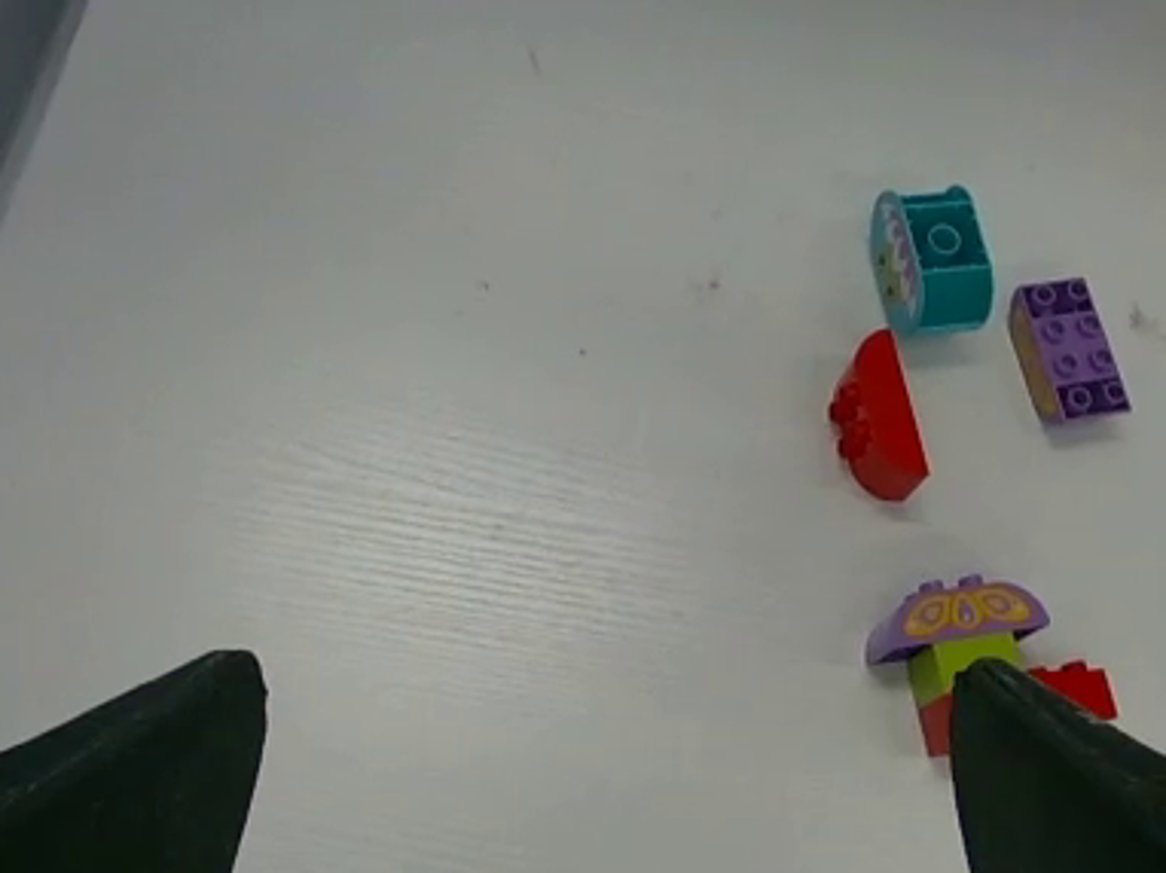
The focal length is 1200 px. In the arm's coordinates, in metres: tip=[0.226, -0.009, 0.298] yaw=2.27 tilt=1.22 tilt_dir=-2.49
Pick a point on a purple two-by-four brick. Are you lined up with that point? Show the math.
Purple two-by-four brick: pixel (1063, 328)
Going straight down, the gripper lands at: (522, 859)
Gap right in the image ≈ 0.214 m
Gap up in the image ≈ 0.214 m
Image right, in the arm's axes = (cos(yaw), sin(yaw)) = (cos(2.27), sin(2.27)) = (-0.644, 0.765)
Image up, in the arm's axes = (-sin(yaw), cos(yaw)) = (-0.765, -0.644)
Move = gap right × image right + gap up × image up = 0.214 × (-0.644, 0.765) + 0.214 × (-0.765, -0.644) = (-0.302, 0.026) m
Target = tip + move = (0.226, -0.009) + (-0.302, 0.026) = (-0.076, 0.017) m
Length of the move = √((-0.302)² + 0.026²) = 0.303 m
Lined up (within 0.02 m)? 0.303 ≥ 0.02, so no
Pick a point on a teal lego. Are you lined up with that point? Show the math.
Teal lego: pixel (929, 242)
Going straight down, the gripper lands at: (522, 859)
Gap right in the image ≈ 0.151 m
Gap up in the image ≈ 0.237 m
Image right, in the arm's axes = (cos(yaw), sin(yaw)) = (cos(2.27), sin(2.27)) = (-0.644, 0.765)
Image up, in the arm's axes = (-sin(yaw), cos(yaw)) = (-0.765, -0.644)
Move = gap right × image right + gap up × image up = 0.151 × (-0.644, 0.765) + 0.237 × (-0.765, -0.644) = (-0.279, -0.037) m
Target = tip + move = (0.226, -0.009) + (-0.279, -0.037) = (-0.053, -0.046) m
Length of the move = √((-0.279)² + (-0.037)²) = 0.281 m
Lined up (within 0.02 m)? 0.281 ≥ 0.02, so no
